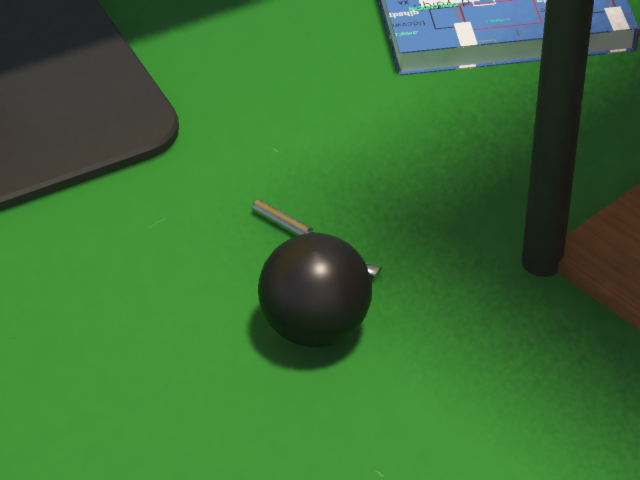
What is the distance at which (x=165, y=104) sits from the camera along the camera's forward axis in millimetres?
1042

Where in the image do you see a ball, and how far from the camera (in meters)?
(315, 289), 0.885 meters

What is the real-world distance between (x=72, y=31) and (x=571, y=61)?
355mm

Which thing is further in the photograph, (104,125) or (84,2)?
(84,2)

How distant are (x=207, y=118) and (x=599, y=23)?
0.237 m

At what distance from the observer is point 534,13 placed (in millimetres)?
1085

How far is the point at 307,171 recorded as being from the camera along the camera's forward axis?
1.016 m

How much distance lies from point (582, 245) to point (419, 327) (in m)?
0.100

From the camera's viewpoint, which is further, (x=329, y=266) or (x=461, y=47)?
(x=461, y=47)

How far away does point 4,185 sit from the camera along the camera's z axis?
0.996 meters

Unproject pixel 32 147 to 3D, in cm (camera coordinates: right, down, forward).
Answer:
(-15.9, -5.1, 101.7)

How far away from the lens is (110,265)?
966mm

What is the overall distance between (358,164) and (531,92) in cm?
11.7

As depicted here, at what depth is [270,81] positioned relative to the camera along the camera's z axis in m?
1.071

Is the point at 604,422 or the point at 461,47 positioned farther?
the point at 461,47

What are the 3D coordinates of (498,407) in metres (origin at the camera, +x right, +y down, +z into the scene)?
(0.087, 0.081, 0.895)

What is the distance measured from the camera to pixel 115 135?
40.31 inches

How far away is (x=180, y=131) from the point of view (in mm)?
1041
